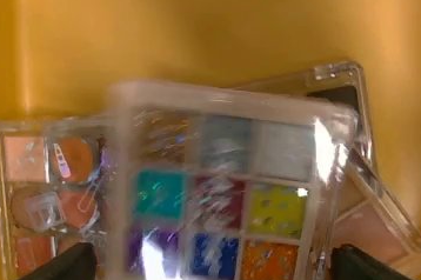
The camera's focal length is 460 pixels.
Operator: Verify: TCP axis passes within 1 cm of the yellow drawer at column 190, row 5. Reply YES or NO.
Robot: NO.
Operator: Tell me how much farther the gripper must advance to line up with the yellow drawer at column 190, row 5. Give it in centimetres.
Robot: 9.3
